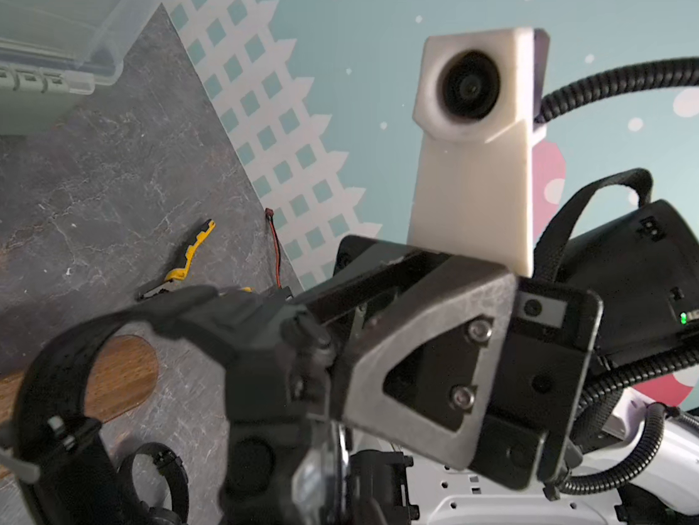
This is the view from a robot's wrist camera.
**Which of the spot at pixel (358, 403) or the spot at pixel (152, 1) is the shorter distance from the camera? Use a full sentence.**
From the camera's viewpoint, the closer of the spot at pixel (358, 403) and the spot at pixel (152, 1) is the spot at pixel (358, 403).

**More than 45 millimeters between the camera and the spot at pixel (228, 375)? (yes/no)**
Yes

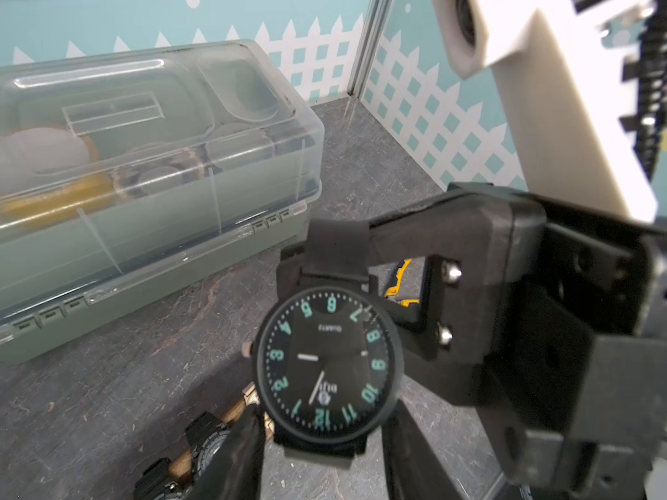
**Which of the spot at pixel (271, 180) or the spot at pixel (14, 286) is the shorter distance from the camera? Use a full sentence.**
From the camera's viewpoint, the closer of the spot at pixel (271, 180) and the spot at pixel (14, 286) is the spot at pixel (14, 286).

**More than 40 millimeters between the camera and the spot at pixel (492, 25)? (yes/no)**
Yes

